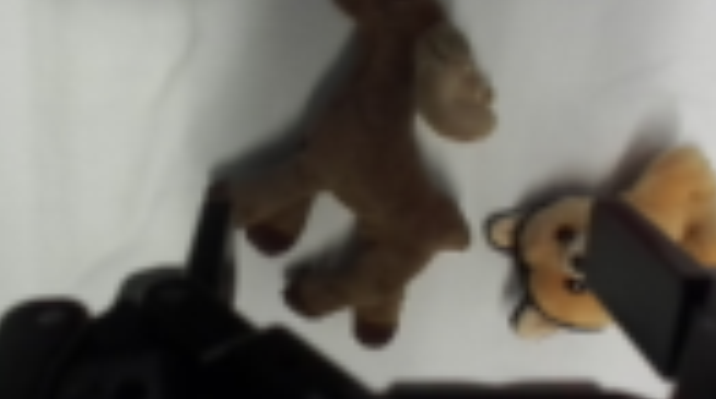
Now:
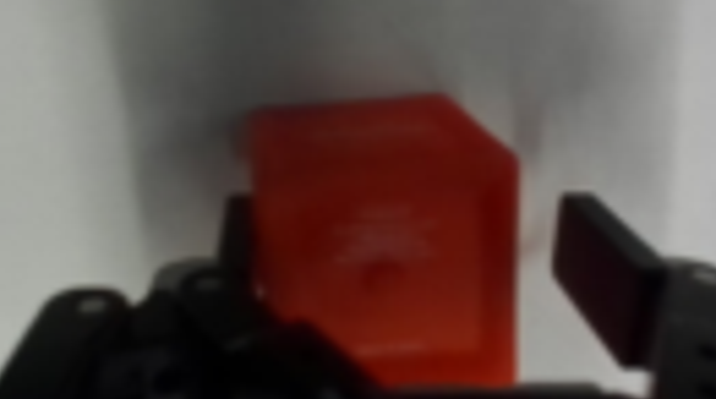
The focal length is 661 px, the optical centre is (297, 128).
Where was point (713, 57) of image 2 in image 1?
out of view
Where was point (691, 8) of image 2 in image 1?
out of view
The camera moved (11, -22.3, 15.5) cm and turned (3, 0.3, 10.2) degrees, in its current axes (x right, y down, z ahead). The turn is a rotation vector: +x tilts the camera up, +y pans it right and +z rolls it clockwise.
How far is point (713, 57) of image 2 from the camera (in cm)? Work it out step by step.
In image 1: out of view, so can't triangulate
Depth ≈ 17.8 cm
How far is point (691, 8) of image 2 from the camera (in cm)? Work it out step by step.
In image 1: out of view, so can't triangulate
Depth ≈ 17.4 cm
